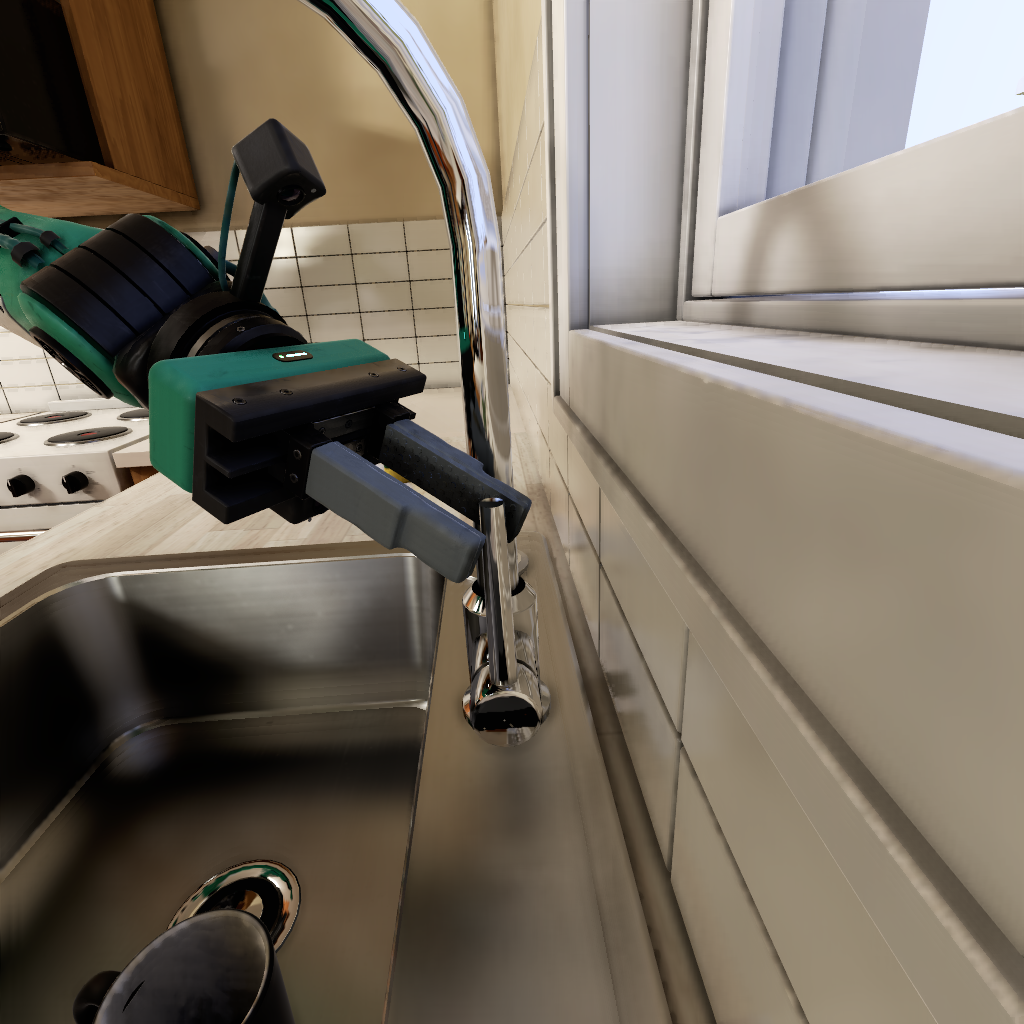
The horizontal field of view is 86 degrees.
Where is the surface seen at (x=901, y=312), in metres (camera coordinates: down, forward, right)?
(-0.059, 0.163, 0.116)

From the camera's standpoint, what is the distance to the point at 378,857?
1.410ft

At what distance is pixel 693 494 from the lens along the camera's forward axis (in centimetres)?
15.0

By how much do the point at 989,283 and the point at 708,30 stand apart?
0.814ft

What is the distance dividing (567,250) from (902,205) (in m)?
0.208

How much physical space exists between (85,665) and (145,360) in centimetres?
45.3

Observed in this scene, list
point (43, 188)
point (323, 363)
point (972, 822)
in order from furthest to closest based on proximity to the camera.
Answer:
1. point (43, 188)
2. point (323, 363)
3. point (972, 822)

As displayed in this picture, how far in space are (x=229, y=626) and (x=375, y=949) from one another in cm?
32.8

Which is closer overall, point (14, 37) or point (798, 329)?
point (798, 329)

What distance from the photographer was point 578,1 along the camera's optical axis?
0.298 metres

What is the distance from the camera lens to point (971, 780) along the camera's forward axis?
6.5cm

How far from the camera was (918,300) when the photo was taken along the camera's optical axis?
0.157 meters

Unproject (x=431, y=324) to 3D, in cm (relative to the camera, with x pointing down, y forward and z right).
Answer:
(-53.9, 157.3, -23.1)

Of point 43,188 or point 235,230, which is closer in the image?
point 43,188

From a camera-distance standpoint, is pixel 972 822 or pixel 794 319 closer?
pixel 972 822

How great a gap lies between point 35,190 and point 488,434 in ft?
4.817

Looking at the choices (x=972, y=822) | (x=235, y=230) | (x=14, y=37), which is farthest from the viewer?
(x=235, y=230)

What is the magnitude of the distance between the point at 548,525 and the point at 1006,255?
1.578 ft

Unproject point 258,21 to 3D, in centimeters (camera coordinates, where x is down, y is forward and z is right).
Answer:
(-117.9, 131.6, -60.9)

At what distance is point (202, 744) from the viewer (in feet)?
1.817

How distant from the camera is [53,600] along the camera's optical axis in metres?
0.511

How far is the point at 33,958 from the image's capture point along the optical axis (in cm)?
37.4

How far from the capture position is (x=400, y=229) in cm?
148.3
